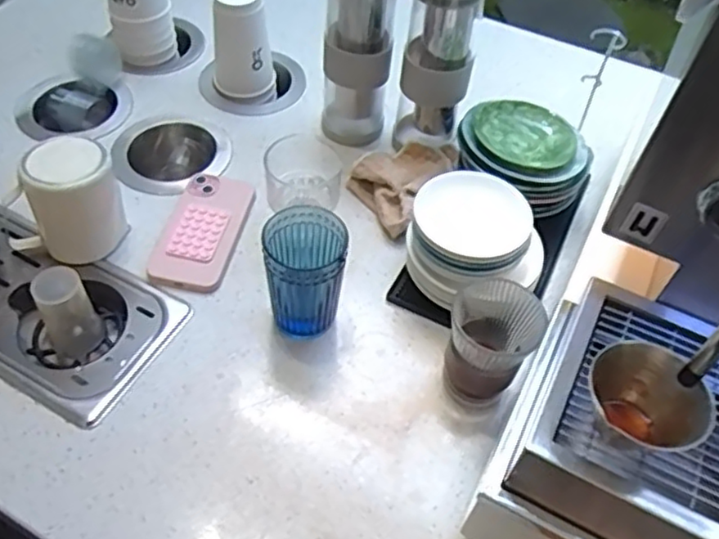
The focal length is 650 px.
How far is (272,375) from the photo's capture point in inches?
25.18

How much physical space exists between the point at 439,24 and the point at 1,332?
56.9cm

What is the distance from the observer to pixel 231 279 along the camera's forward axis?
0.704m

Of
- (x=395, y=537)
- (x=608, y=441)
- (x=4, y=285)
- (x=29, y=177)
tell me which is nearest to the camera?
(x=608, y=441)

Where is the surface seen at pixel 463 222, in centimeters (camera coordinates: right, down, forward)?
(10.3, -4.8, 65.6)

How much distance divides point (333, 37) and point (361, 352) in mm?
372

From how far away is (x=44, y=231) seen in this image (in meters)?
0.697

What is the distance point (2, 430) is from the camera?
0.579m

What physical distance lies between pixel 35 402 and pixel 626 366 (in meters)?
0.507

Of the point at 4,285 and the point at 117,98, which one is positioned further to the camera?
the point at 117,98

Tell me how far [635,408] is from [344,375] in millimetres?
294

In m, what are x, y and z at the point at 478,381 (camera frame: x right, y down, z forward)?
(0.110, 0.104, 0.611)

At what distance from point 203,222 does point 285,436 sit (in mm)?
266

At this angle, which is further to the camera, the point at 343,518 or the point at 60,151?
the point at 60,151

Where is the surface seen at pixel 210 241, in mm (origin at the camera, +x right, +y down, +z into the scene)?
(-167, -31, 719)

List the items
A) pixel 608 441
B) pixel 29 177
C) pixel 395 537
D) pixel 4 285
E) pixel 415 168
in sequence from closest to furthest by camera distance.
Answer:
1. pixel 608 441
2. pixel 395 537
3. pixel 29 177
4. pixel 4 285
5. pixel 415 168

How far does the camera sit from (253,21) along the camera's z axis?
82.6 centimetres

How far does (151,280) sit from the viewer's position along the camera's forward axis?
0.695 m

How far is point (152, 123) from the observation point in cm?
85.6

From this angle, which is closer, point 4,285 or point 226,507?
point 226,507

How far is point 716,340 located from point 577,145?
39.8 centimetres

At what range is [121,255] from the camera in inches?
28.15

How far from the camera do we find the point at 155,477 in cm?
56.9
